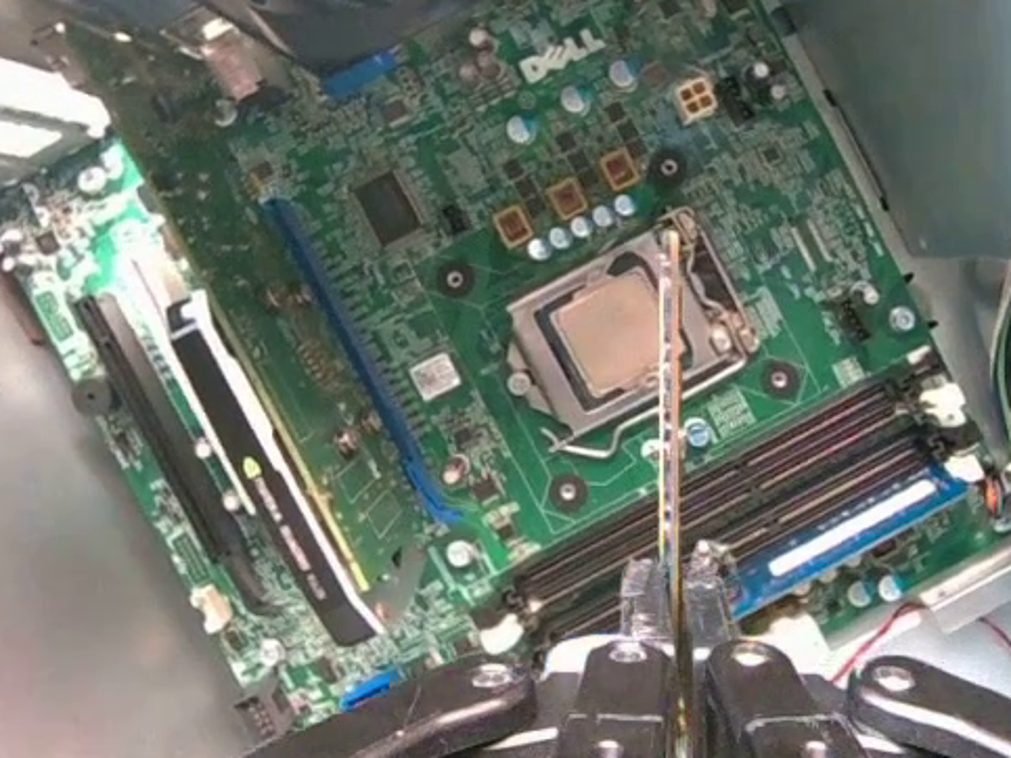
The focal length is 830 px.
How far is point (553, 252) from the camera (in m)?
0.257
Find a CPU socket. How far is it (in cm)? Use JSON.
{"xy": [585, 329], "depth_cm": 25.4}
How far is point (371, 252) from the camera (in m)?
0.257
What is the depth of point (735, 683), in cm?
9.9
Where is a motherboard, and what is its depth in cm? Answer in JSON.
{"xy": [346, 304], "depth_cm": 25.7}
